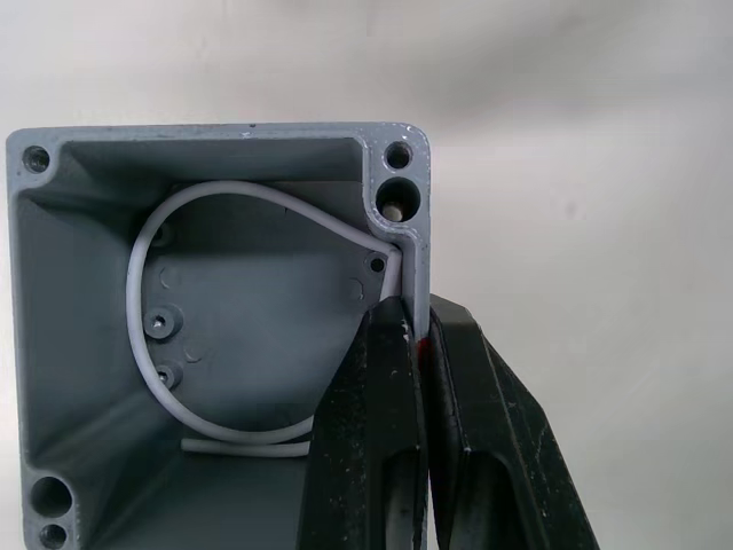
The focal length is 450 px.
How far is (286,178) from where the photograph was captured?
0.108m

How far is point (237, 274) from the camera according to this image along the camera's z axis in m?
0.114

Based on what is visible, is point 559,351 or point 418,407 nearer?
point 418,407

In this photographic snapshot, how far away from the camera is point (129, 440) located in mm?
103

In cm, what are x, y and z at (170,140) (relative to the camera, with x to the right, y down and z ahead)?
(-3.3, -2.2, 7.5)

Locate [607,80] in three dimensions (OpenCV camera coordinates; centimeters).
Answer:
(6.3, -5.1, 11.7)

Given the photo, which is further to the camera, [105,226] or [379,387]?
[105,226]

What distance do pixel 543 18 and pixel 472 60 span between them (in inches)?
0.85

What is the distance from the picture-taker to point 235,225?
0.113m

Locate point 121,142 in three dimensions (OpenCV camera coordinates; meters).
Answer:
(-0.042, -0.022, 0.076)

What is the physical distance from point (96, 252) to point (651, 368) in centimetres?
13.9

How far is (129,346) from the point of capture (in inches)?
4.39

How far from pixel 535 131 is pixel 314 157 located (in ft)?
0.209

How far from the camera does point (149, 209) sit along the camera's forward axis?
0.111 meters

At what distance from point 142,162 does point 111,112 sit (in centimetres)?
4.8

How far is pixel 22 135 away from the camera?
0.075 m

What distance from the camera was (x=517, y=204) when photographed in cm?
11.8

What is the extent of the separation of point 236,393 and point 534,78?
0.374ft

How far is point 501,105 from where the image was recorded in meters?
0.118

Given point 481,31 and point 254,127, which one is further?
point 481,31

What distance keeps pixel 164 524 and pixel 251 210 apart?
0.073 metres
